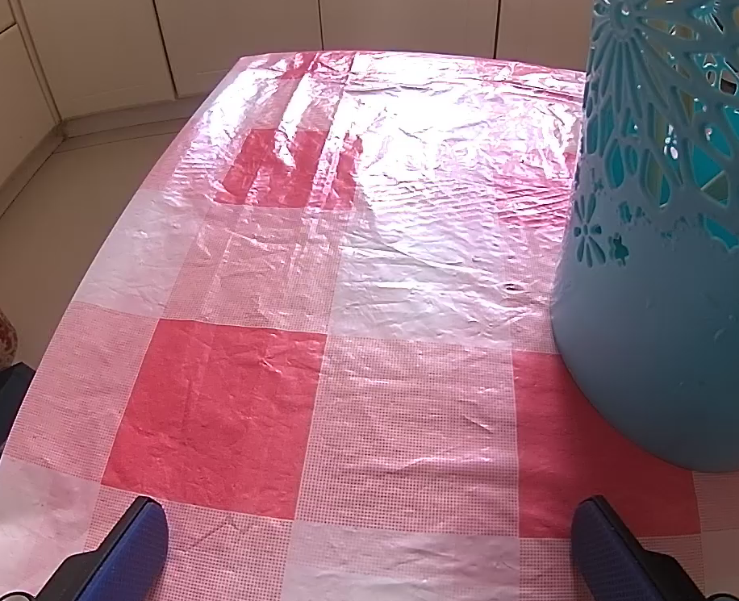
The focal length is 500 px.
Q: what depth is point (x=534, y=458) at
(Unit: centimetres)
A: 11.7 centimetres
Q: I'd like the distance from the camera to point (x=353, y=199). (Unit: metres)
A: 0.184 metres
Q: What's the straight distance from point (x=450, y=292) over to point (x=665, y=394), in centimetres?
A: 7.3 centimetres
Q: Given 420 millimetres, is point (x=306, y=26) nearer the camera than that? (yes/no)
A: no
